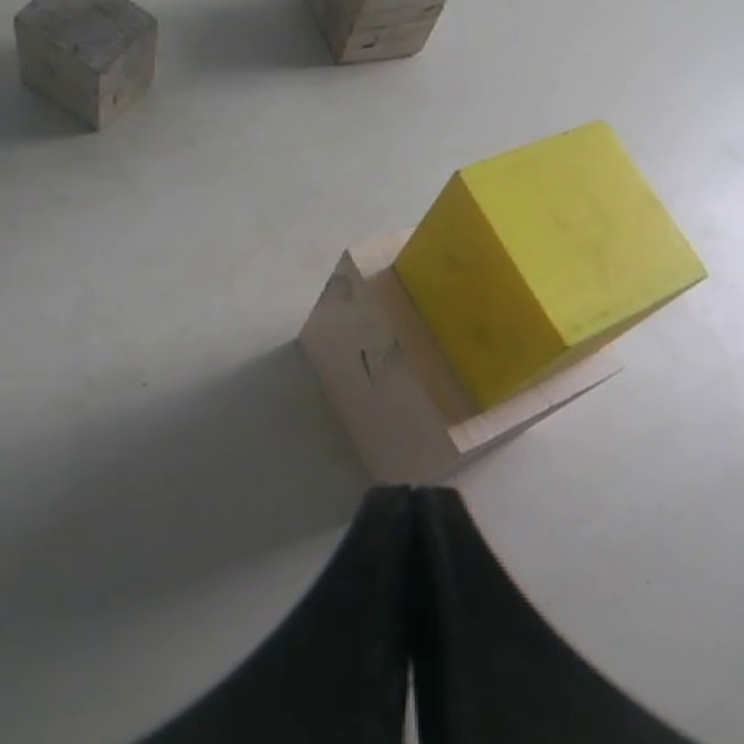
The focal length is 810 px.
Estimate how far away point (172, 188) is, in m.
0.35
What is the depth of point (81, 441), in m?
0.30
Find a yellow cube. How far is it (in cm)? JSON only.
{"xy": [548, 246], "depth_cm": 23.0}
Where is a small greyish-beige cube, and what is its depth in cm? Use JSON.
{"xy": [83, 38], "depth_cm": 32.4}
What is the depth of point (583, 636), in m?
0.33
